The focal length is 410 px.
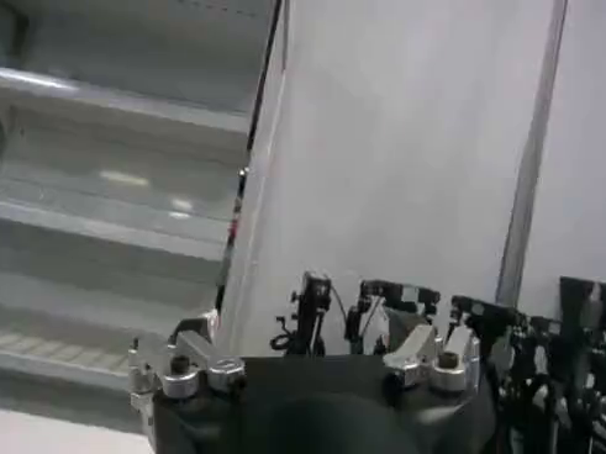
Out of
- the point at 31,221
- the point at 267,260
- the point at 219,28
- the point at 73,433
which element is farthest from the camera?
the point at 267,260

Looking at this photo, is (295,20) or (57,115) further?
(295,20)

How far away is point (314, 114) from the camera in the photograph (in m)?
1.638

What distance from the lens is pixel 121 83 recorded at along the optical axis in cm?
145.0

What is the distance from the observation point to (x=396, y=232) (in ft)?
5.451

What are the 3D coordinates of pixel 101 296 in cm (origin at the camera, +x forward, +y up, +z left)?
(136.4, -23.7, 68.7)

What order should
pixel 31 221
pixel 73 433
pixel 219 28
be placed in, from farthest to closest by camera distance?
pixel 219 28
pixel 31 221
pixel 73 433

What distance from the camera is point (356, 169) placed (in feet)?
5.405

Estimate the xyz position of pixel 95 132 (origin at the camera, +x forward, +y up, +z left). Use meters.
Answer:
(1.414, 0.331, 0.730)

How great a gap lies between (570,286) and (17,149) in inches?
85.14

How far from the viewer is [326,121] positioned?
164.3cm

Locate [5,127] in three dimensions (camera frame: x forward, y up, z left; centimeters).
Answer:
(138.3, 34.5, 103.5)

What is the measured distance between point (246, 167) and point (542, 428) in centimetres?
108.0

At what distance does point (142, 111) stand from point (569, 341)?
1.347 m

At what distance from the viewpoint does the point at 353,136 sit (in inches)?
65.09

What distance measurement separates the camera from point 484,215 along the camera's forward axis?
1703mm

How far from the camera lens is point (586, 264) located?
5.667ft

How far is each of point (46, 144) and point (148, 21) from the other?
556 mm

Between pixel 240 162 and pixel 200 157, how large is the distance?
14.5cm

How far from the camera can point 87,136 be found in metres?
1.412

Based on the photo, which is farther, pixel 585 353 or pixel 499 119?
pixel 499 119

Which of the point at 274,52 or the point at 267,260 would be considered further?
the point at 267,260

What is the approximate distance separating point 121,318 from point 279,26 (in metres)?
1.042
